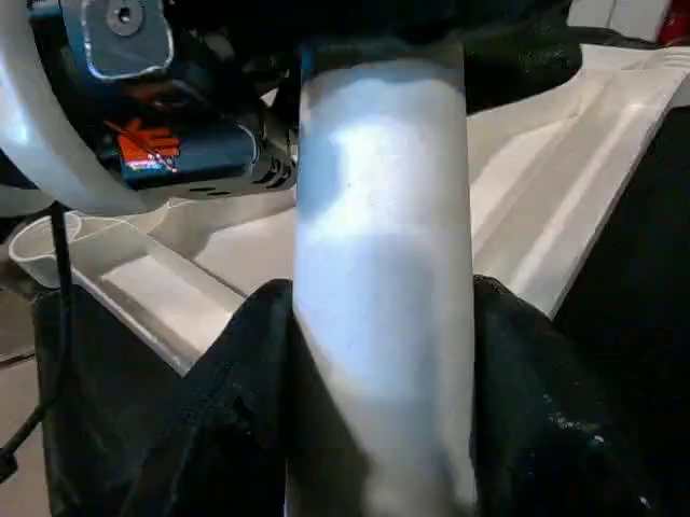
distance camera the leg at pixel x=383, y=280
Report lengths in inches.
3.2in
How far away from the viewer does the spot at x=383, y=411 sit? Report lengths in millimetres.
77mm
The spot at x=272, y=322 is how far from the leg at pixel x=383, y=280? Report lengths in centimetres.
2.3cm
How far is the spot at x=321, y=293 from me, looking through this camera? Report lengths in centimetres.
8.4cm
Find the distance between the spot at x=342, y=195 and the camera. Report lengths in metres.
0.085m
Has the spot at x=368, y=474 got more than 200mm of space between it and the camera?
no
